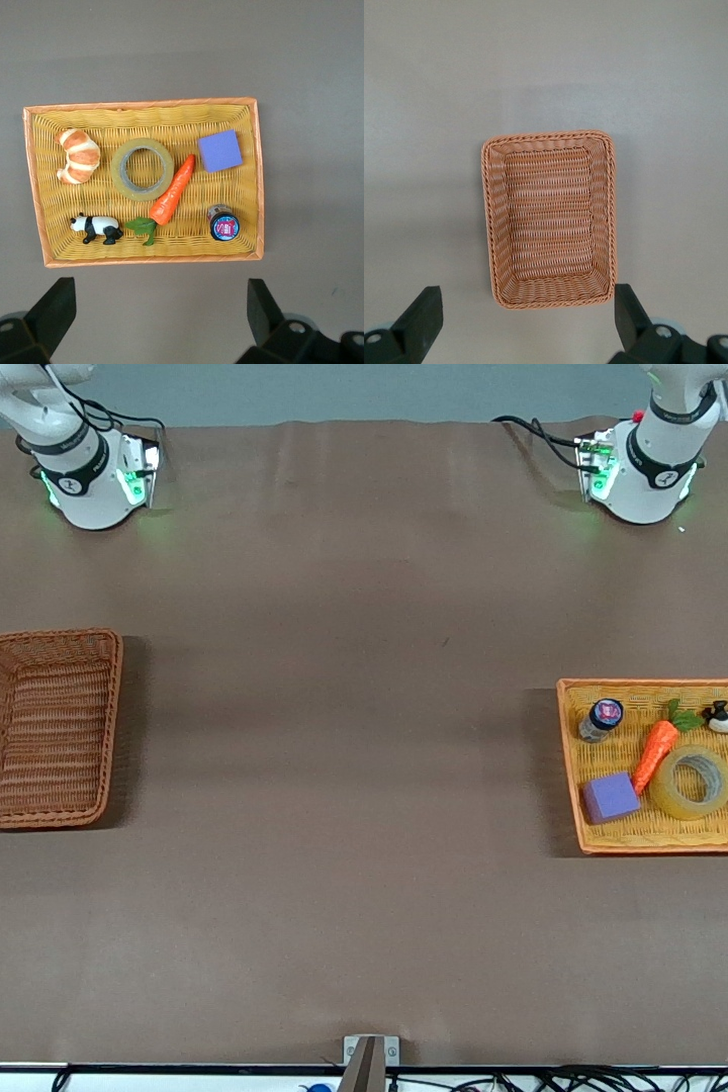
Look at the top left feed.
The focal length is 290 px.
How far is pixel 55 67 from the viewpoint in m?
0.54

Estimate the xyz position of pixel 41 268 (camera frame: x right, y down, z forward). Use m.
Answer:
(-0.285, 0.175, 0.588)

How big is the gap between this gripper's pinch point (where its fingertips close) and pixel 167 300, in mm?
472

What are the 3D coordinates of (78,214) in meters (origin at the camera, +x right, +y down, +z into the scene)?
(-0.202, 0.063, 0.569)

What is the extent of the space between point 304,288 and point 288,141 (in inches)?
11.93

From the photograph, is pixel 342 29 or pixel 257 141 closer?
pixel 257 141

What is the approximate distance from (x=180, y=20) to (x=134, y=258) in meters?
0.44

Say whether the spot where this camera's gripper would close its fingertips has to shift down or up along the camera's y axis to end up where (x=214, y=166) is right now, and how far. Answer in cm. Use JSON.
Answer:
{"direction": "up", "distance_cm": 9.0}

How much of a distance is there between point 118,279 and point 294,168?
1.353ft

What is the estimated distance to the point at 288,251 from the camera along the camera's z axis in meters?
0.59

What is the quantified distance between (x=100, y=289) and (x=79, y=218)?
16.0 cm

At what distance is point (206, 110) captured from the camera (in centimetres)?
51.1

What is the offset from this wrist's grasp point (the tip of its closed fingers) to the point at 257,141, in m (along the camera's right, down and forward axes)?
(0.138, -0.131, 0.331)

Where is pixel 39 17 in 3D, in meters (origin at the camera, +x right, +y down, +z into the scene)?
(-0.260, -0.300, 0.530)

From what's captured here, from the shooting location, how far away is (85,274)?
0.59m

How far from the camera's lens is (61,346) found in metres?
0.61

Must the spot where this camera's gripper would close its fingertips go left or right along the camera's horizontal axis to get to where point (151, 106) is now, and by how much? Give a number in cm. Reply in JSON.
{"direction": "left", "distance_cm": 3.9}

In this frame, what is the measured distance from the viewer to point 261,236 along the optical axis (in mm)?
514

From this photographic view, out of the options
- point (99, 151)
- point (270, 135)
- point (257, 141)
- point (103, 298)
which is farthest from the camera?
point (103, 298)

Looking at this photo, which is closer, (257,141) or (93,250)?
(257,141)

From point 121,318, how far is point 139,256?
173 millimetres

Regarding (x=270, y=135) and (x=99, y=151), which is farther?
(x=270, y=135)

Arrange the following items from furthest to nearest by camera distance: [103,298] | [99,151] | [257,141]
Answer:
[103,298] > [99,151] > [257,141]

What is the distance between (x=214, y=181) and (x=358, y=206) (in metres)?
0.29

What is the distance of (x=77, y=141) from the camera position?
1.668ft

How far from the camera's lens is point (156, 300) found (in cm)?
59.9

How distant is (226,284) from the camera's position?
0.60 metres
